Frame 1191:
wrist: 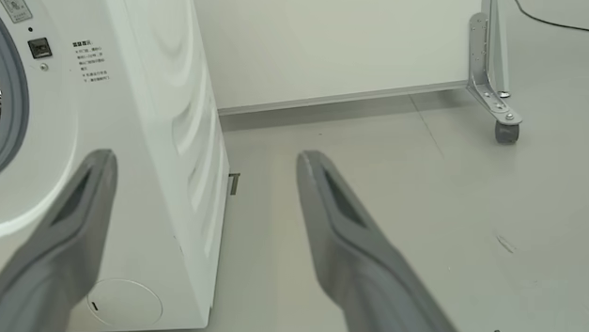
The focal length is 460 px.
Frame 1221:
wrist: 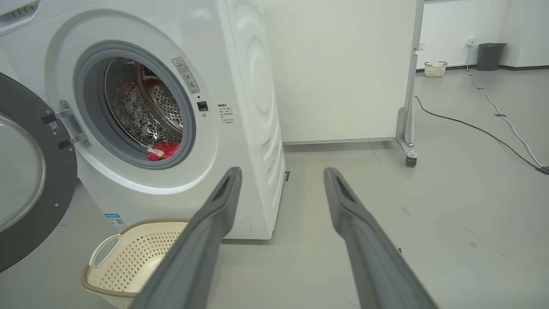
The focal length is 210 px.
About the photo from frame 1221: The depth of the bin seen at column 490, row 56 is 2172 millimeters.
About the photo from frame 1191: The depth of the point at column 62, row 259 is 77 millimeters.
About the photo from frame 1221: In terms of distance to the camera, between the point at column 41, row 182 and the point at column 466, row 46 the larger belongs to the point at column 466, row 46.
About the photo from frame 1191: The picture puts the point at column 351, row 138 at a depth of 1170 millimeters.
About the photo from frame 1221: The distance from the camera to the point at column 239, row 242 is 737 millimeters.
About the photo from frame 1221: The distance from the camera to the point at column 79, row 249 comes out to 801 millimeters.
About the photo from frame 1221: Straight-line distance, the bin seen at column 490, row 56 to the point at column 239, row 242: 3214 millimeters.
